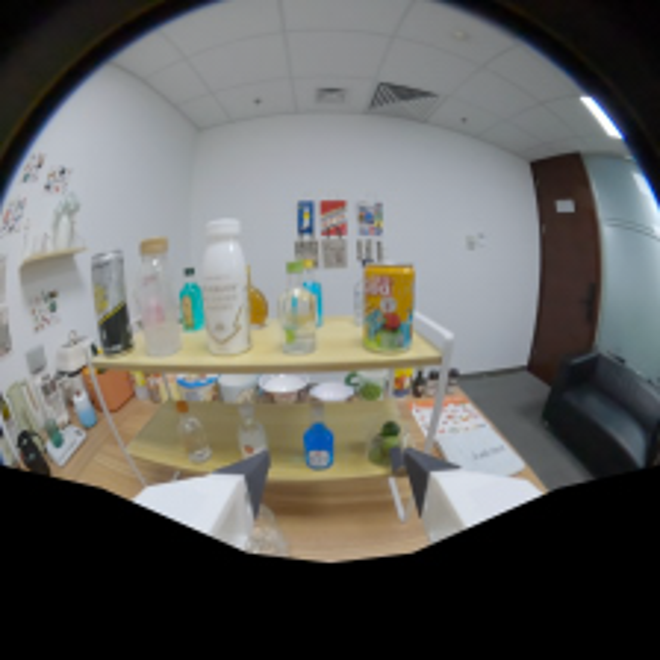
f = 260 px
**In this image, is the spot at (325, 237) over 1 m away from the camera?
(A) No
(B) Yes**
B

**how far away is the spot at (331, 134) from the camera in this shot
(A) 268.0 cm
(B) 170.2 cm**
B

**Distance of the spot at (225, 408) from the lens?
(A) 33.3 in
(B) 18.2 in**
B

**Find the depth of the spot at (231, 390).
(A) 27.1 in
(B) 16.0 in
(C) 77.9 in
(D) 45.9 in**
A

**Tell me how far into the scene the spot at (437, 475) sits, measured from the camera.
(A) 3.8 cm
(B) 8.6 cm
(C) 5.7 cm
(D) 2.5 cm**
B

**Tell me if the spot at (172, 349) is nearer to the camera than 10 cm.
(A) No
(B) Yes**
A

